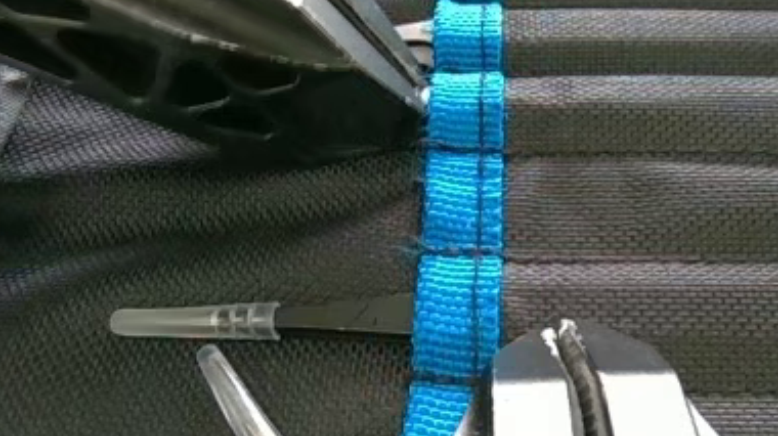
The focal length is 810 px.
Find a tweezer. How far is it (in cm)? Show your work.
Pixel: (357, 316)
Edge pixels: (111, 323), (412, 313)
Span in the image = √((412 - 111)² + (323 - 313)²) = 301 px
Actual span ≈ 4.5 cm
Depth = focal length × actual span / span in the image = 810 × 4.5 / 301 = 12.1 cm
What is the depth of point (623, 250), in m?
0.117
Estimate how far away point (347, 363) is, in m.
0.114
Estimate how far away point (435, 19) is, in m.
0.140
